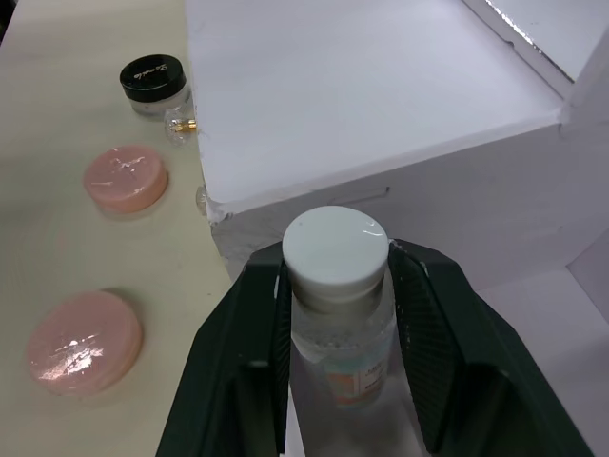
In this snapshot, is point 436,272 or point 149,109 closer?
point 436,272

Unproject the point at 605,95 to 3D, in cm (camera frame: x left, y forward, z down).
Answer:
(-9.1, 11.0, -3.9)

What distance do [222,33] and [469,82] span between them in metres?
0.107

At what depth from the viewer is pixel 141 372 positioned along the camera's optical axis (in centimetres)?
20.1

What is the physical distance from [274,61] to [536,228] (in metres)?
0.137

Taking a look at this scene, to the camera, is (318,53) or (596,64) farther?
(318,53)

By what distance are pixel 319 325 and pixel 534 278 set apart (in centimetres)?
16.0

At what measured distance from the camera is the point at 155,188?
263mm

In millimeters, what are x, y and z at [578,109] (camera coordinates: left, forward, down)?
(-84, 112, -35)

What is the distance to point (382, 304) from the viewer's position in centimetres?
9.5

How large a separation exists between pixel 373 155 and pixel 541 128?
53 mm

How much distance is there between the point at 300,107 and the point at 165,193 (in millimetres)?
170

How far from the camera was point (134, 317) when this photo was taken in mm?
212

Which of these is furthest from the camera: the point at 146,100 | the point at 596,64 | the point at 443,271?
the point at 146,100

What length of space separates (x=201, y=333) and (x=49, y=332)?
185 mm

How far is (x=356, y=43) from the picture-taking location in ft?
0.513

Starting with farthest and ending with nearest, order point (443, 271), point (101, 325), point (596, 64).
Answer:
1. point (101, 325)
2. point (596, 64)
3. point (443, 271)

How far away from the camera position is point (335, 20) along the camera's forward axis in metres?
0.169

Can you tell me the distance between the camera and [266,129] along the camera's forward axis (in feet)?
0.413

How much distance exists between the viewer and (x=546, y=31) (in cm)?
13.0

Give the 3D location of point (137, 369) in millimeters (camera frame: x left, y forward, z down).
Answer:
(89, 201, 78)

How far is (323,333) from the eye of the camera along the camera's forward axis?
0.095 metres

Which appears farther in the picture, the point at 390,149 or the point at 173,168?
the point at 173,168
